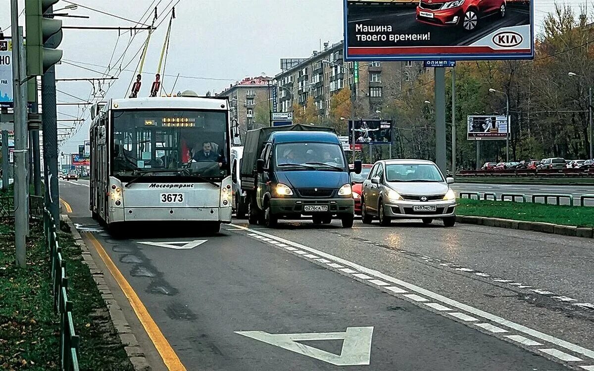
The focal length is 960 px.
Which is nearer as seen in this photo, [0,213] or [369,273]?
[369,273]

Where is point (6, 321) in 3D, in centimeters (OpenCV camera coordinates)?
(-255, 119, 838)

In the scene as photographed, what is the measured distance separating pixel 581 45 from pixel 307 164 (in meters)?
57.6

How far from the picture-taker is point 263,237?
63.5 feet

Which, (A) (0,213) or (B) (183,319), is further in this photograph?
(A) (0,213)

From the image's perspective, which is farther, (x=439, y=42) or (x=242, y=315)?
(x=439, y=42)

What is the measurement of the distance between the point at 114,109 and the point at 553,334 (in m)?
13.3

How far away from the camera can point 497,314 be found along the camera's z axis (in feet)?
29.5

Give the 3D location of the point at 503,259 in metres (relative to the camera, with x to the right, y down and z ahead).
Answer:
(3.05, 1.10, 14.12)

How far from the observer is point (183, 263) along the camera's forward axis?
14430 mm

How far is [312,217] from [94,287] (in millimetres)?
12839

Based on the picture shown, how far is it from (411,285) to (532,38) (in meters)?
20.2

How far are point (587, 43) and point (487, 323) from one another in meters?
69.8

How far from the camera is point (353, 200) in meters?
22.2

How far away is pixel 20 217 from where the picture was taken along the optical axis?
12.2 meters

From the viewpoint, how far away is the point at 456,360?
275 inches

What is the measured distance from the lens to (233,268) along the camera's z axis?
13484 mm

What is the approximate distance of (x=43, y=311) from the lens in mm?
8906

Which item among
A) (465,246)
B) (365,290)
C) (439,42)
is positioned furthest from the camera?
(439,42)

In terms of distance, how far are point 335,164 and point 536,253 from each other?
8.29 meters

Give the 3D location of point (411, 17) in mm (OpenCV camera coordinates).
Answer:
(3490, -5133, 29141)

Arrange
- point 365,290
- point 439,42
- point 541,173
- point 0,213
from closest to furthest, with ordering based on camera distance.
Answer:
1. point 365,290
2. point 0,213
3. point 439,42
4. point 541,173

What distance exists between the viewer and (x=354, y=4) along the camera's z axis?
29312 millimetres
